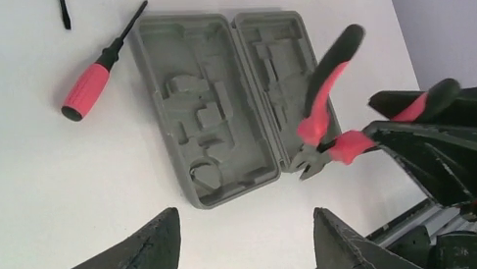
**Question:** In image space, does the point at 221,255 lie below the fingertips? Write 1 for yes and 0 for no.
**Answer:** 1.

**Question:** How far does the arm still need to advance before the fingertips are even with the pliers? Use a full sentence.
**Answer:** The approach depth from the fingertips to the pliers is about 12.1 centimetres.

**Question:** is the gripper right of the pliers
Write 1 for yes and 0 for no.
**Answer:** 0

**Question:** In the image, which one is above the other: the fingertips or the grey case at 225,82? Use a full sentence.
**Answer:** In the image, the grey case at 225,82 is above the fingertips.

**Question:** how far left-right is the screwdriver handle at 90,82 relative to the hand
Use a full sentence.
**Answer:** The horizontal offset in the image from the tool tip to the screwdriver handle at 90,82 is 13.9 centimetres to the left.

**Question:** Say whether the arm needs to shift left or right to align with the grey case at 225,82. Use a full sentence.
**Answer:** In the photo, the grey case is found to the left of the gripper.

